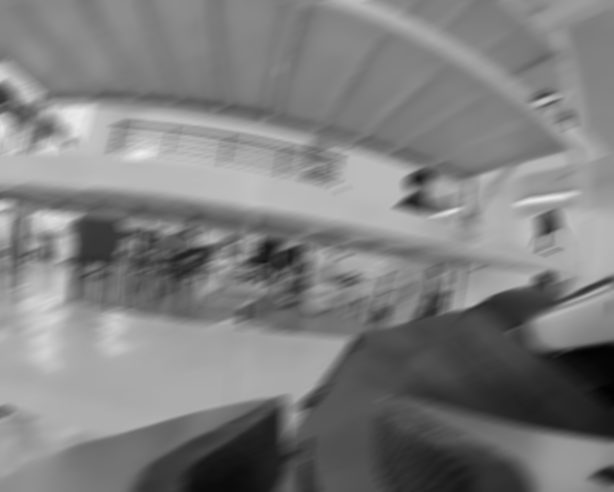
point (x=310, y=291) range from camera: 337.4 centimetres
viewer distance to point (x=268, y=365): 65.0 centimetres
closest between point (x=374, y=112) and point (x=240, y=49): point (x=240, y=49)
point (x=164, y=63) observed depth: 67.2 centimetres
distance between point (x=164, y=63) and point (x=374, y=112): 67.4 centimetres
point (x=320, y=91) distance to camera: 76.7 centimetres
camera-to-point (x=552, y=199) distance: 348.7 centimetres
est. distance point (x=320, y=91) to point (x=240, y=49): 26.7 centimetres
